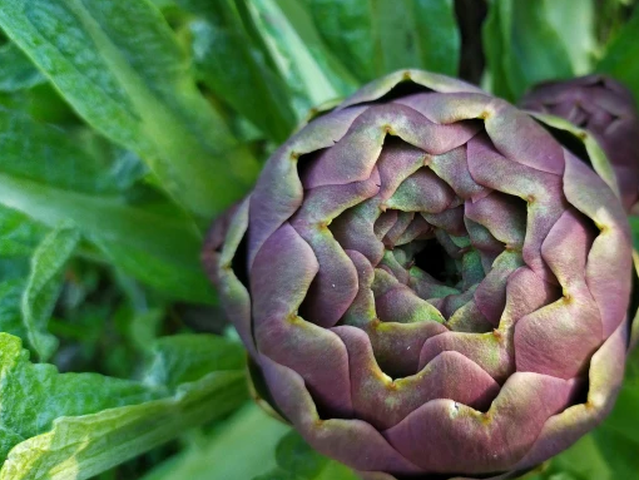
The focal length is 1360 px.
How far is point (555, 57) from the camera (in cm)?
36.3
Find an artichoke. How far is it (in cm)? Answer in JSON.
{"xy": [434, 285], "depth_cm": 28.3}
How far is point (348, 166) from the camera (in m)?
0.28
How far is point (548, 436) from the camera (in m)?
0.27
